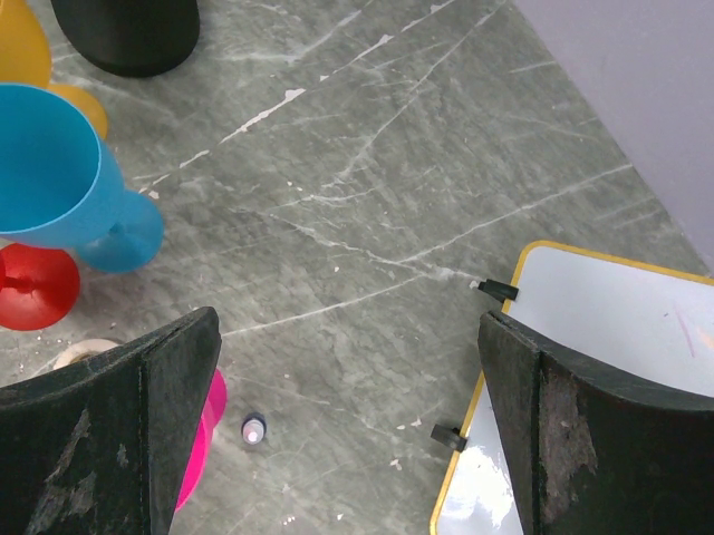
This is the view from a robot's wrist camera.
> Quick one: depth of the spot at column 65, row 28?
about 38 cm
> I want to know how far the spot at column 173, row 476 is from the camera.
about 11 cm
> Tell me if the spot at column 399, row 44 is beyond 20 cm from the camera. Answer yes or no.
yes
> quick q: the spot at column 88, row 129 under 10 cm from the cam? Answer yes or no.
no
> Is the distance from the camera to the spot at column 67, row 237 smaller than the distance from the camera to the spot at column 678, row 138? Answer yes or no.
yes
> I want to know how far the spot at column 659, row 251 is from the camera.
about 50 cm
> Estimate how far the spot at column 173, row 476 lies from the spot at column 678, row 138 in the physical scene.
about 54 cm
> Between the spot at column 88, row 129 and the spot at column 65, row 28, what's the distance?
about 22 cm
